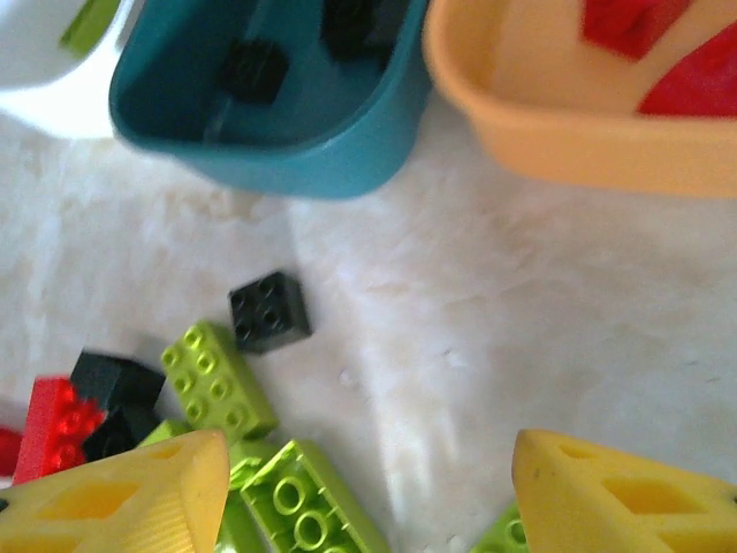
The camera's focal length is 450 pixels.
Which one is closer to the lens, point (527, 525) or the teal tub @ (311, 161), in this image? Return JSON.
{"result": "point (527, 525)"}

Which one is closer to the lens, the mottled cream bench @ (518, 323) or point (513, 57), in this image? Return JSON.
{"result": "mottled cream bench @ (518, 323)"}

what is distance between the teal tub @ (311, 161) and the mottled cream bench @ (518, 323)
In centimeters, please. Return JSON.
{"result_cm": 11.1}

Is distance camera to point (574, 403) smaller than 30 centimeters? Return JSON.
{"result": true}

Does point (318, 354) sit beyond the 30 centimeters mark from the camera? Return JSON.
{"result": false}

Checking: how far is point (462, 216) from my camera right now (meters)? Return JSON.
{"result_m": 0.218}

